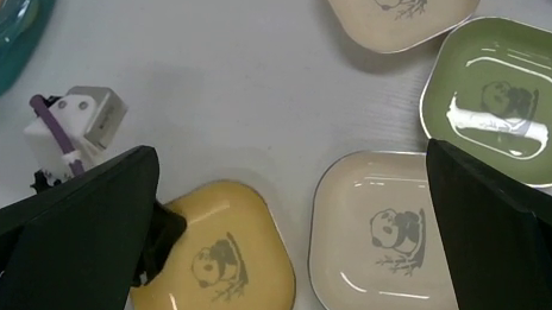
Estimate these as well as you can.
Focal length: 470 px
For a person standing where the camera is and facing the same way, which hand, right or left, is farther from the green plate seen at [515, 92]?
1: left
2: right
1: left
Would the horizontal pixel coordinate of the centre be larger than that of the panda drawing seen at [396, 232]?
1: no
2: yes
1: no
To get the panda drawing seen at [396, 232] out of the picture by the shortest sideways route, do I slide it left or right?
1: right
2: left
1: right
